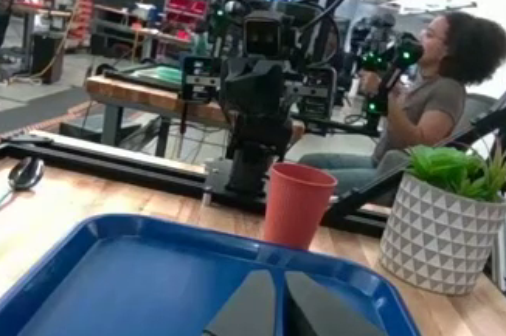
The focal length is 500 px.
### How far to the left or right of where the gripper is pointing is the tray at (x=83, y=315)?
Estimate: 14.4 cm to the left.

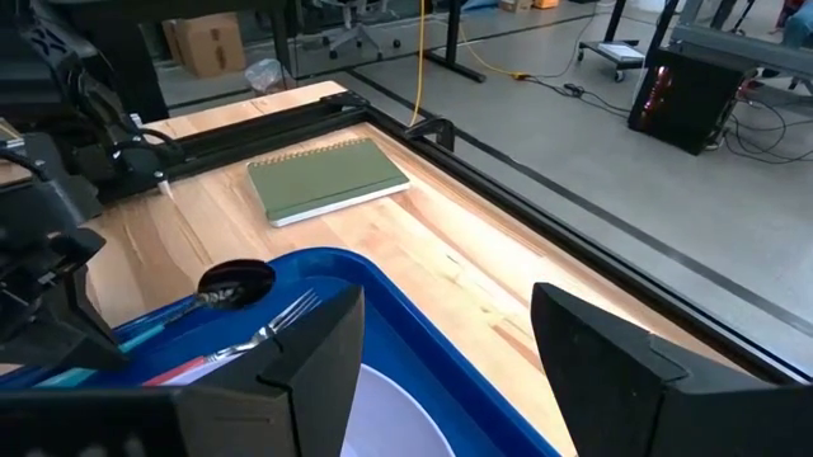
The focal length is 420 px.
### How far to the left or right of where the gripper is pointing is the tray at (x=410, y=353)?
Estimate: 1.4 cm to the left.

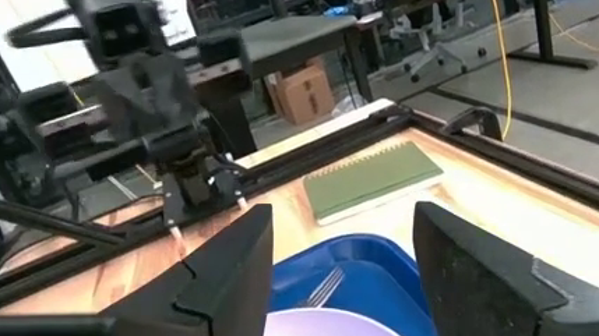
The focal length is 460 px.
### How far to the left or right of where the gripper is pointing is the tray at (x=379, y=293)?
Estimate: 5.9 cm to the right.

